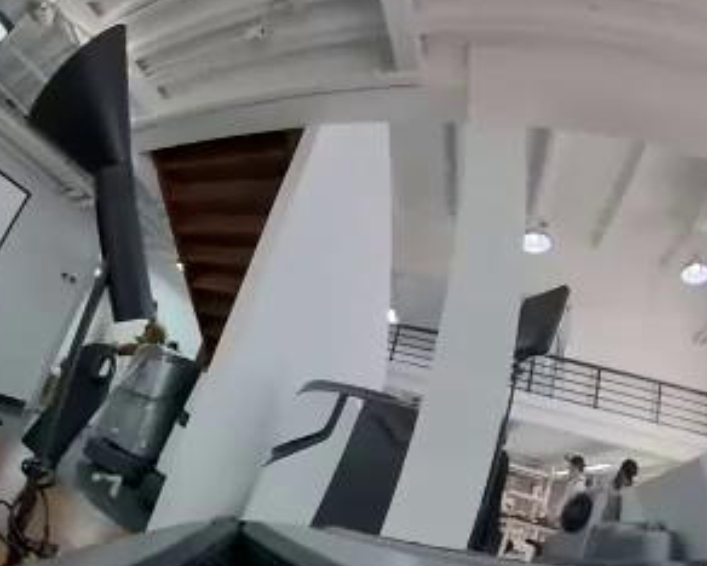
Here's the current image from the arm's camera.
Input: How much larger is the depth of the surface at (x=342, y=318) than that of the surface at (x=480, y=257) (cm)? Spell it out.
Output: one hundred forty-three centimetres
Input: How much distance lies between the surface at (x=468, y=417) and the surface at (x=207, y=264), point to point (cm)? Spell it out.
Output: two hundred fifty-eight centimetres
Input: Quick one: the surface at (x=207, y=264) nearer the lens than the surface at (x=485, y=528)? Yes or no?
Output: no
